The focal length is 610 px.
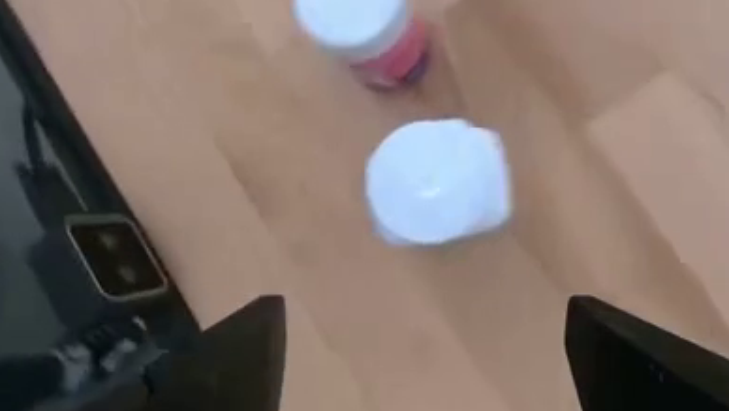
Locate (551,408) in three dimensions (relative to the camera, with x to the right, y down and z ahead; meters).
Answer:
(0.081, 0.088, 0.260)

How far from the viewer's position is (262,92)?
299 millimetres

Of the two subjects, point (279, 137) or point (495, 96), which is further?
point (279, 137)

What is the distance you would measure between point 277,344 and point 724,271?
0.219 m

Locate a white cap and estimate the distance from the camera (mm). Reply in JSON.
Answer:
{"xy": [363, 2], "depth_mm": 206}

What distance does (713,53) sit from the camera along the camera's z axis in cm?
25.0

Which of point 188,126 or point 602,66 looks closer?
point 602,66

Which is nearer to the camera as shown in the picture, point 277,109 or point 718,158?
point 718,158

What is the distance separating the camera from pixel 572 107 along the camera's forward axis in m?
0.263

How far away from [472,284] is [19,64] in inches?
10.53

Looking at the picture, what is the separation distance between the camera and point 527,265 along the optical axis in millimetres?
265

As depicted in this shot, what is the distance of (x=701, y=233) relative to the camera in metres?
0.248

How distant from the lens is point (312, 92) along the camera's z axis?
0.960ft

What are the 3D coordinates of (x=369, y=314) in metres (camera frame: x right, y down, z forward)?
(0.002, 0.050, 0.282)

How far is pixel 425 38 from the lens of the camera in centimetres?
26.0

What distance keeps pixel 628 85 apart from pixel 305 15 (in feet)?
0.464

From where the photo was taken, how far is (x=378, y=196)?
0.196m

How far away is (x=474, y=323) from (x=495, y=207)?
3.40 inches
